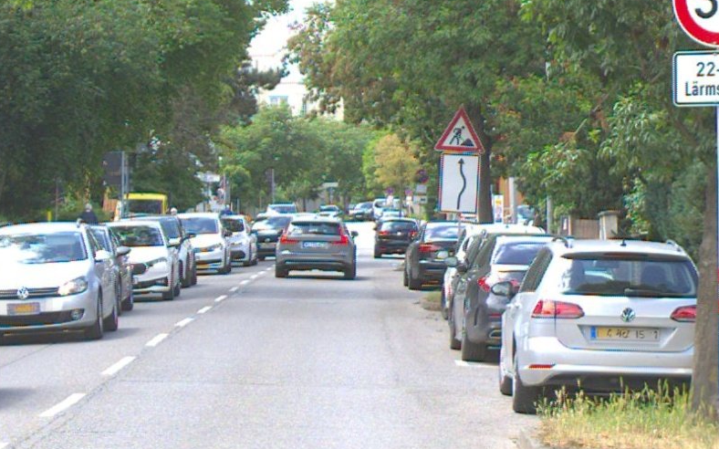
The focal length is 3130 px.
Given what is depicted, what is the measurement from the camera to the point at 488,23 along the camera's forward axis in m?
49.7

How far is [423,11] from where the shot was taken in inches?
1993

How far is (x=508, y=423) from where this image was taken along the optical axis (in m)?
24.3

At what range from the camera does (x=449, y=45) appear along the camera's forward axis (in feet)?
169

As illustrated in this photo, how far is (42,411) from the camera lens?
81.0 feet

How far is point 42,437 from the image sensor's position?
21.5 meters
